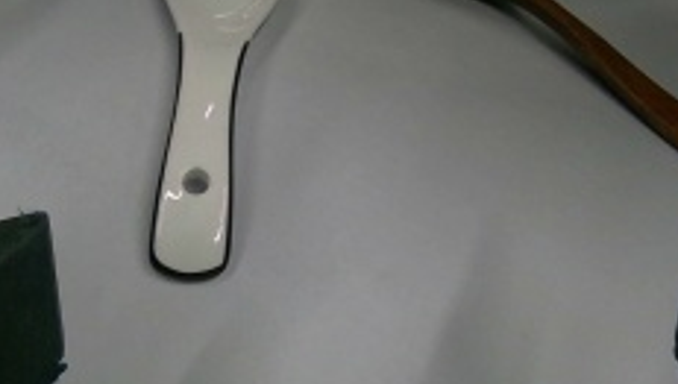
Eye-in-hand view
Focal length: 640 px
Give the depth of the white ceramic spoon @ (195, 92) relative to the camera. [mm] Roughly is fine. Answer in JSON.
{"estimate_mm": 154}
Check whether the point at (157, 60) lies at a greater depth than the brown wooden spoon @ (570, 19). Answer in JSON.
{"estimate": false}
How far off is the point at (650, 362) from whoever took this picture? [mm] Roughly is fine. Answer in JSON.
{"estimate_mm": 146}
